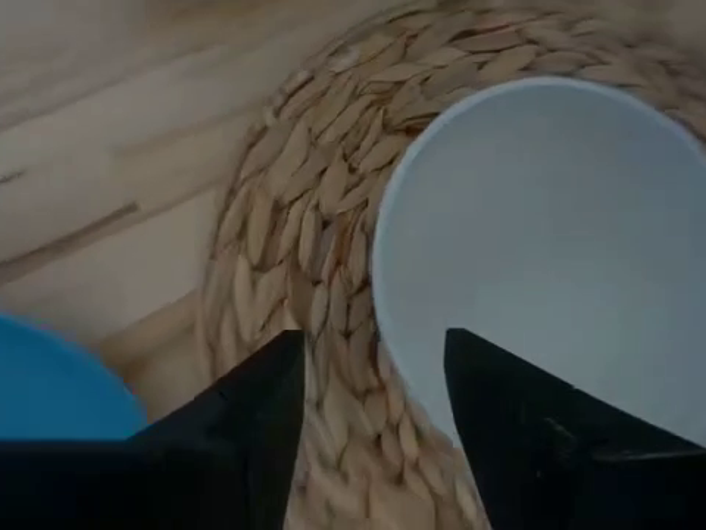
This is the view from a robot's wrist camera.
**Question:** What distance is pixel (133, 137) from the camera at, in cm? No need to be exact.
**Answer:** 23 cm from the camera.

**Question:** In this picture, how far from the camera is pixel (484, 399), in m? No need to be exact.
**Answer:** About 0.08 m.

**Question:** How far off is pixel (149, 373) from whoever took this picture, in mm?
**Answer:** Looks like 223 mm.

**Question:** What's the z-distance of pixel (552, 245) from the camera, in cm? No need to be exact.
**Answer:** Approximately 24 cm.

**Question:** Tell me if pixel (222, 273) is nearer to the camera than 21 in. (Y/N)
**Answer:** Y.

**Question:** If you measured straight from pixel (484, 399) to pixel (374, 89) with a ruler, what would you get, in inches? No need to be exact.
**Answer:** Looks like 8 in.

